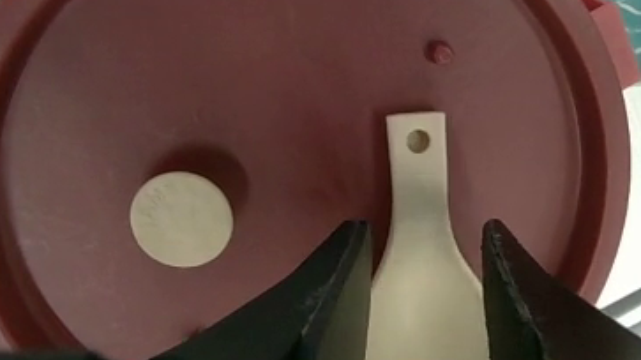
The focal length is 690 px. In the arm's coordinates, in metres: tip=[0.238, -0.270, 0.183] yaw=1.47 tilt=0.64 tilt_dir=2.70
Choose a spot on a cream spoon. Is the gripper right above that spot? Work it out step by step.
Cream spoon: pixel (422, 323)
Going straight down, the gripper lands at: (415, 226)
Error right in the picture ≈ 0.002 m
Error up in the picture ≈ -0.025 m
Picture right, in the arm's axes = (cos(yaw), sin(yaw)) = (cos(1.47), sin(1.47)) = (0.101, 0.995)
Picture up, in the arm's axes = (-sin(yaw), cos(yaw)) = (-0.995, 0.101)
Move = error right * picture right + error up * picture up = 0.002 * (0.101, 0.995) + (-0.025) * (-0.995, 0.101) = (0.025, -0.001) m
New position = tip + move = (0.238, -0.270) + (0.025, -0.001) = (0.263, -0.271) m
Length of the move = sqrt(0.025^2 + (-0.001)^2) = 0.025 m
Lined up (within 0.02 m)? 0.025 >= 0.02, so no
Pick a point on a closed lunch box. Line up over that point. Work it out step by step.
Closed lunch box: pixel (196, 41)
Going straight down, the gripper lands at: (415, 226)
Error right in the picture ≈ -0.044 m
Error up in the picture ≈ 0.042 m
Picture right, in the arm's axes = (cos(yaw), sin(yaw)) = (cos(1.47), sin(1.47)) = (0.101, 0.995)
Picture up, in the arm's axes = (-sin(yaw), cos(yaw)) = (-0.995, 0.101)
Move = error right * picture right + error up * picture up = -0.044 * (0.101, 0.995) + 0.042 * (-0.995, 0.101) = (-0.046, -0.040) m
New position = tip + move = (0.238, -0.270) + (-0.046, -0.040) = (0.192, -0.310) m
Length of the move = sqrt((-0.046)^2 + (-0.040)^2) = 0.061 m
Lined up already (within 0.02 m)? 0.061 >= 0.02, so no
